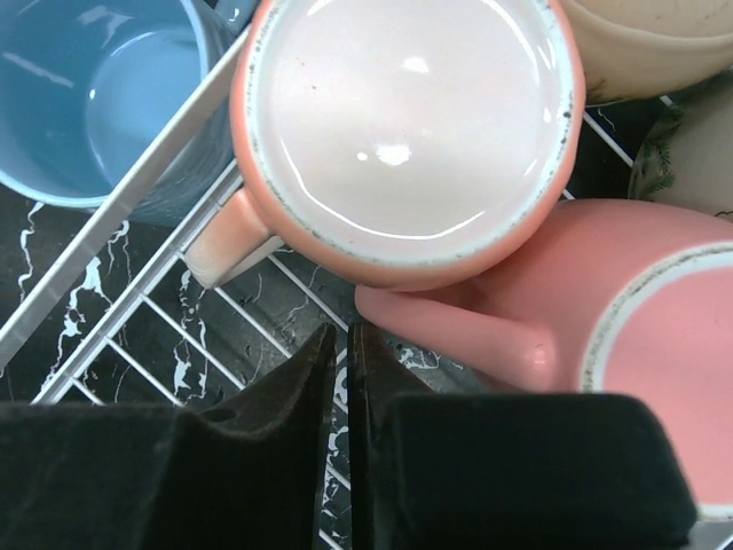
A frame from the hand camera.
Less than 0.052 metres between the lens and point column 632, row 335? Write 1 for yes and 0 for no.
0
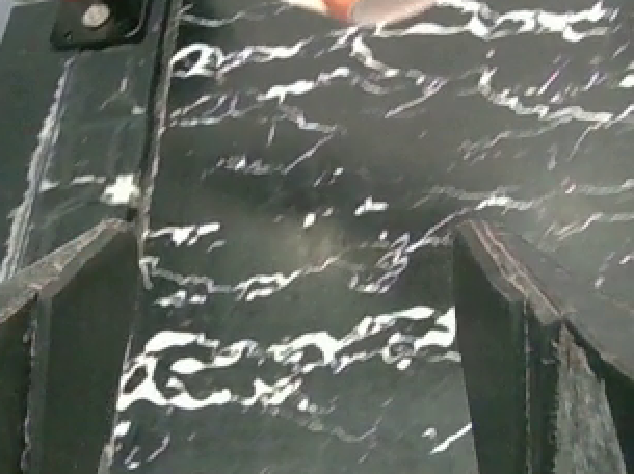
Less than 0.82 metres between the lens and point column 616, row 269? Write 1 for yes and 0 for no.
1
